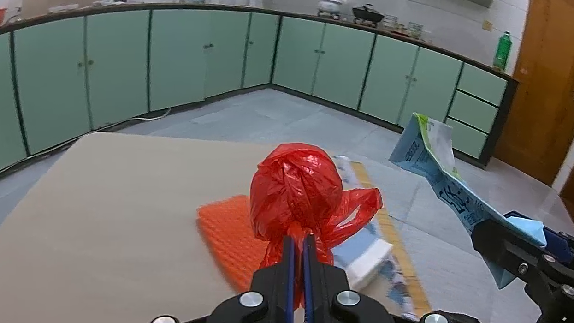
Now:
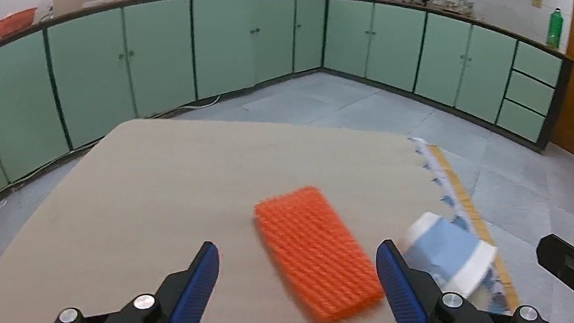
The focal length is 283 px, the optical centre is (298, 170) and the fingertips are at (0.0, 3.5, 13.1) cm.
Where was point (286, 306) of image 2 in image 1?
[222, 289]
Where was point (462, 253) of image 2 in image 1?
[359, 248]
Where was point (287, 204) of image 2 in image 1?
[225, 208]
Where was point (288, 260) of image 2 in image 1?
[223, 250]
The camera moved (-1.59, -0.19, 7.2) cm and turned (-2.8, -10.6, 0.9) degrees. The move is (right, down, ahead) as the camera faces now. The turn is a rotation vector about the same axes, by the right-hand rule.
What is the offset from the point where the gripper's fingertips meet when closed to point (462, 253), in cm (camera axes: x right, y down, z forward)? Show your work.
Match in image 1: (359, 248)
Lens distortion: too large to triangulate
Depth by eye ~ 18.9 cm
Right of the camera ~ 12.9 cm
Down from the camera ~ 6.5 cm
Offset = (right, down, depth) - fingertips = (12.9, 6.5, 18.9) - (0.0, 3.5, 13.1) = (12.9, 3.0, 5.8) cm
Would the fingertips close on that exact spot? no
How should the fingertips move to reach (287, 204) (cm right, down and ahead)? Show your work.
Match in image 1: (225, 208)
Lens distortion: too large to triangulate
Depth by eye ~ 26.2 cm
Right of the camera = (x - centre x) * depth / focal length = (287 - 298) * 26.2 / 283 = -1.0 cm
Down from the camera = (y - centre y) * depth / focal length = (204 - 170) * 26.2 / 283 = 3.1 cm
Offset = (right, down, depth) - fingertips = (-1.0, 3.1, 26.2) - (0.0, 3.5, 13.1) = (-1.0, -0.4, 13.1) cm
Would the fingertips close on that exact spot? no
